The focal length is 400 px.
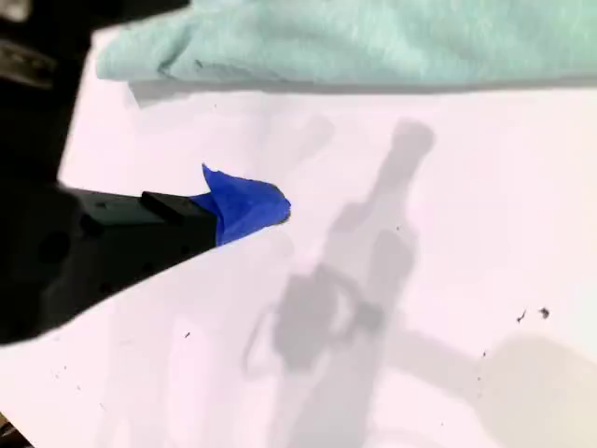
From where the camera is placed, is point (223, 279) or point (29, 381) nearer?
point (223, 279)

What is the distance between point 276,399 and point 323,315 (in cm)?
4.6

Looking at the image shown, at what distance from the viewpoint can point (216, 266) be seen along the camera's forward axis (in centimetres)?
20.7

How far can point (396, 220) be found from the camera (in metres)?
0.161

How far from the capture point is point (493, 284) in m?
0.136

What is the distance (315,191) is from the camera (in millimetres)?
183

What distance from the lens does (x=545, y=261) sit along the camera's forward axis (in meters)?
0.129

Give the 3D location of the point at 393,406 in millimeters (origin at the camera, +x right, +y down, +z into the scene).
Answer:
(27, 77, 150)

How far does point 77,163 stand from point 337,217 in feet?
0.702

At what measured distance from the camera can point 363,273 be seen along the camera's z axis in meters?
0.165

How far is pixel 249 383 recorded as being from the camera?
7.35 inches

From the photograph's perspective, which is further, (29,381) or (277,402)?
(29,381)

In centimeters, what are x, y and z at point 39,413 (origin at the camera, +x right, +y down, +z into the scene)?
(-18.2, 14.2, 27.0)

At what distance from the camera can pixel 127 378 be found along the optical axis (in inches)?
9.06

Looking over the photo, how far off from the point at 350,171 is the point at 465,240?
5.8 centimetres

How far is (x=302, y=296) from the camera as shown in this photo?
0.585 ft

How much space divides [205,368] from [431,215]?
0.138 meters

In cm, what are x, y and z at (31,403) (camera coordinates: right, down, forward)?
(-19.2, 13.8, 27.6)

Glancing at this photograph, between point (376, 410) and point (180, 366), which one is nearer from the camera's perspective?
point (376, 410)

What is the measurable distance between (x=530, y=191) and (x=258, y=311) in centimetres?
12.7

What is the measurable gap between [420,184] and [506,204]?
32 millimetres
